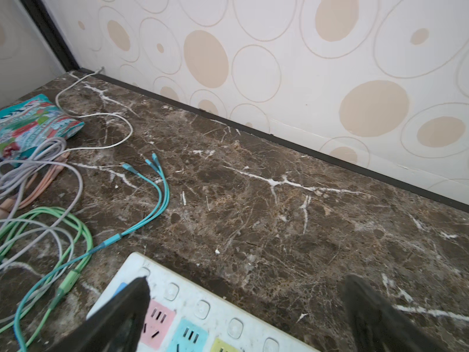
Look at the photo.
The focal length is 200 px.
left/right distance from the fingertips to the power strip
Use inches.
left 2.3
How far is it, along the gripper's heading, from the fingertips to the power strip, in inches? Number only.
2.5
